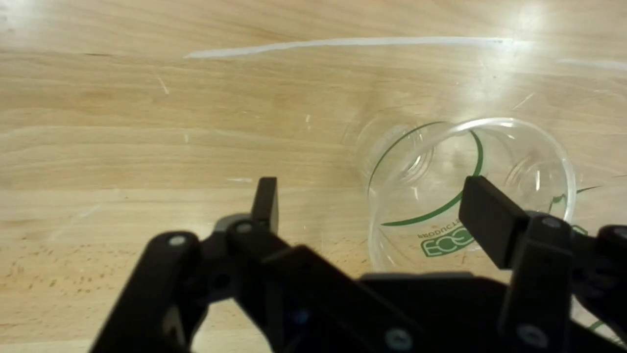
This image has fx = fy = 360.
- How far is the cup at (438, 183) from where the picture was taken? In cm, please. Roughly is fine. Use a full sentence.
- From where the picture was taken, the cup at (438, 183) is about 27 cm away.
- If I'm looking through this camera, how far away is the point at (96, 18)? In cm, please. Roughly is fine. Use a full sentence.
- The camera is separated from the point at (96, 18) by 20 cm.
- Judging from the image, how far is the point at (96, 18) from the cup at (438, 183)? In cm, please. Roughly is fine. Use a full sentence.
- The vector from the point at (96, 18) to the cup at (438, 183) has a length of 24 cm.
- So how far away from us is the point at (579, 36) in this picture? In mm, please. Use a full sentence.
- Relative to the camera, the point at (579, 36) sits at a depth of 243 mm.
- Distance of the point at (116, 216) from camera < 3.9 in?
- Nope
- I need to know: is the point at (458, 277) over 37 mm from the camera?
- Yep
